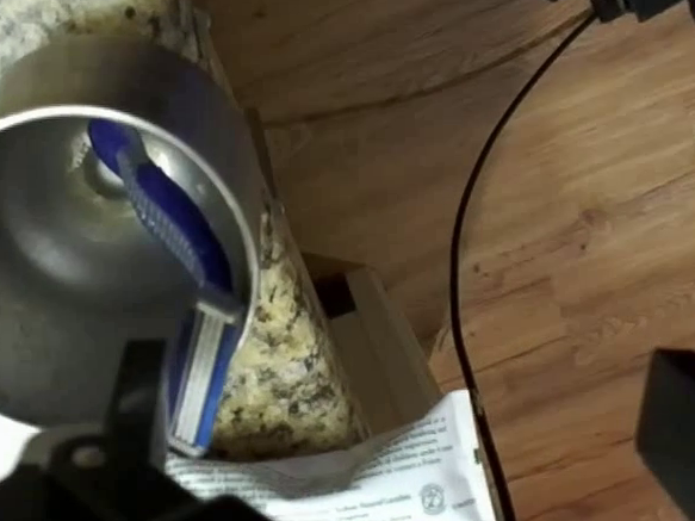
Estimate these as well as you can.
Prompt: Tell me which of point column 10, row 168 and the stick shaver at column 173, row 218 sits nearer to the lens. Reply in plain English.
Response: Of point column 10, row 168 and the stick shaver at column 173, row 218, nearest the camera position is the stick shaver at column 173, row 218.

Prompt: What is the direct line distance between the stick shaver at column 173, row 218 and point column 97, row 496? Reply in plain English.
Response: Going straight from the stick shaver at column 173, row 218 to point column 97, row 496 covers 12 centimetres.

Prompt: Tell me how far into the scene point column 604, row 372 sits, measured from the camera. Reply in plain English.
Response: From where the picture was taken, point column 604, row 372 is about 144 centimetres away.

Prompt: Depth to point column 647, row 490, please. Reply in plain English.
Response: Point column 647, row 490 appears at a camera distance of 154 centimetres.

